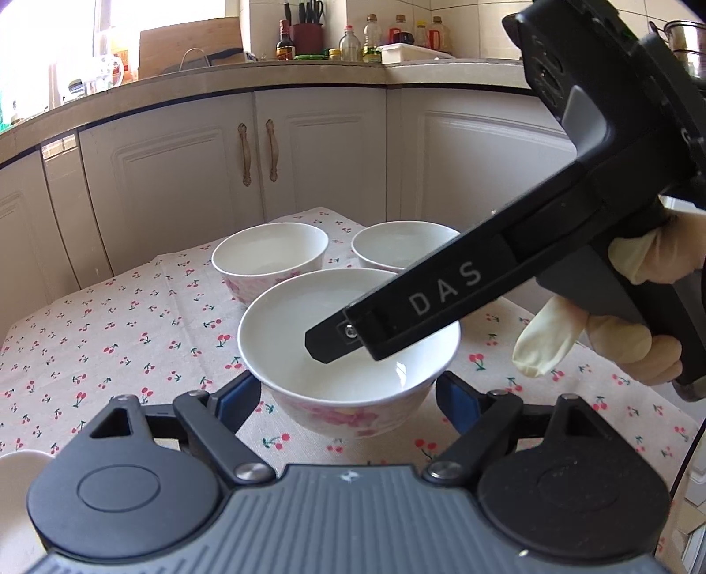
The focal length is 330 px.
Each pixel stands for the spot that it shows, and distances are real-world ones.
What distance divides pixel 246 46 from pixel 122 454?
4.183 ft

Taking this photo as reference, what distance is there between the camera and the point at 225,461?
0.198 feet

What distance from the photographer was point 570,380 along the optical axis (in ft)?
0.688

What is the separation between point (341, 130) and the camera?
758mm

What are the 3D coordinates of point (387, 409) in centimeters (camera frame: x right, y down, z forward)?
(1.4, 4.2, 11.7)

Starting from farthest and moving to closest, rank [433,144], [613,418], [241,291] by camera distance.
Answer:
[433,144] > [241,291] > [613,418]

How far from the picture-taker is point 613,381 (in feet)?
0.653

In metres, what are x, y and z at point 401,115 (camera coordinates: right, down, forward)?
(0.139, -0.484, 0.775)

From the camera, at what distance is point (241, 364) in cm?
25.0

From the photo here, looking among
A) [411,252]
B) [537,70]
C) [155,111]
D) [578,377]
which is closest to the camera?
[537,70]

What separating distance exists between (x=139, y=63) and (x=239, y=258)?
937 mm

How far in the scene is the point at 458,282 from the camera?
0.074 meters

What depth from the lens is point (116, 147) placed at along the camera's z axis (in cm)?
47.2

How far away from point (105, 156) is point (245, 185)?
12.96 inches

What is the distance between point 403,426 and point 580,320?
131 mm

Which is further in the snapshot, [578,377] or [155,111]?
[155,111]

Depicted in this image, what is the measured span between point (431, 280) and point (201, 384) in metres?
0.214

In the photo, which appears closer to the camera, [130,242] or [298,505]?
[298,505]

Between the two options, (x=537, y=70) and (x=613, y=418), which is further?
(x=613, y=418)

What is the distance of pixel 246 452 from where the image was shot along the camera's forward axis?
6.5 cm

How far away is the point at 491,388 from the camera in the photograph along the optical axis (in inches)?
8.46

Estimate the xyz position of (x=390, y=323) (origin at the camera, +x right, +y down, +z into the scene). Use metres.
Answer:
(0.010, 0.007, 0.081)

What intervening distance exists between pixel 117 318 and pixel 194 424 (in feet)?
1.043
